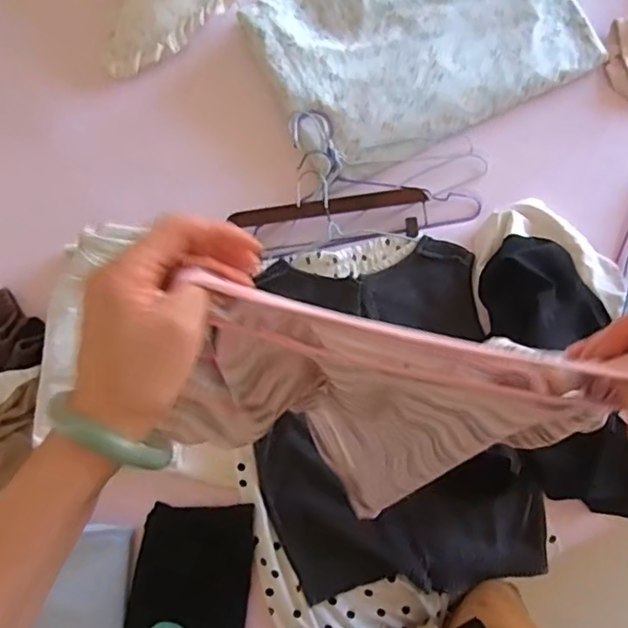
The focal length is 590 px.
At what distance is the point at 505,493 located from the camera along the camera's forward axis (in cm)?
77.3

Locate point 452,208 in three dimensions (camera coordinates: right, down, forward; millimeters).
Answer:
(218, -163, 919)

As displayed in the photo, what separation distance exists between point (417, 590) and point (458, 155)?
65.5 cm

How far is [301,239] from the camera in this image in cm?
92.8

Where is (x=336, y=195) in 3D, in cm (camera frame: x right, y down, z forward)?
(3.9, -18.2, 93.9)

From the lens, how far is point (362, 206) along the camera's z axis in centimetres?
92.5

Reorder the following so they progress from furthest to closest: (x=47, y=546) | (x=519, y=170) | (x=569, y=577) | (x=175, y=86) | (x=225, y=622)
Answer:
(x=569, y=577)
(x=175, y=86)
(x=519, y=170)
(x=225, y=622)
(x=47, y=546)

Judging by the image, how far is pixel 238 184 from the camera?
1.026m

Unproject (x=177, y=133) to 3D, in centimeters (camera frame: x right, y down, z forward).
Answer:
(-22.5, -30.2, 106.3)

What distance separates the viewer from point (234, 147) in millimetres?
1029

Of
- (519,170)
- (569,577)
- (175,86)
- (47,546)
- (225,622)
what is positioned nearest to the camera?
(47,546)

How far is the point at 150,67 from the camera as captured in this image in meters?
1.052

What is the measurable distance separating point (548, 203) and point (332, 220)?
1.124ft

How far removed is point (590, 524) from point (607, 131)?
0.622 meters

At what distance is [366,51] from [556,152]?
0.343 metres

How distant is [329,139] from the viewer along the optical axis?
0.944 metres

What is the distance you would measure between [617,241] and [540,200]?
13.9cm

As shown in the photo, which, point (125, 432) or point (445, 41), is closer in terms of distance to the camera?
point (125, 432)

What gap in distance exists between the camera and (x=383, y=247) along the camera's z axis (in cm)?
91.4

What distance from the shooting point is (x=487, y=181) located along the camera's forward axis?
0.924 meters

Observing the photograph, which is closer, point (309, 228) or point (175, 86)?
point (309, 228)

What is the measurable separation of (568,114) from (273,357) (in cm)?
76.6

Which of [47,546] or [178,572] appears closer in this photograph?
[47,546]
